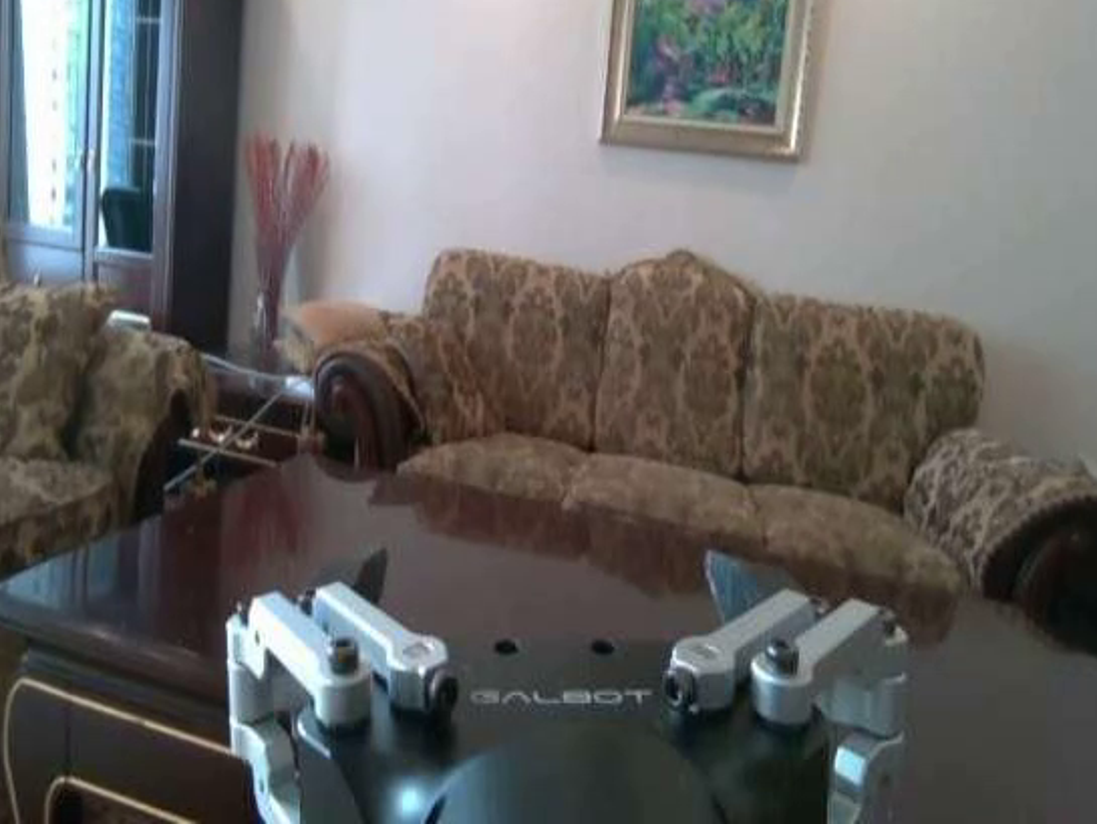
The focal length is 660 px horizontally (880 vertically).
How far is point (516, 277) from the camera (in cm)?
256.2
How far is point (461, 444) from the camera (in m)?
2.127
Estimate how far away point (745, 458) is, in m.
2.298
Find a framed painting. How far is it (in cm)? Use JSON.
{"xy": [709, 43], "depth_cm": 260.2}
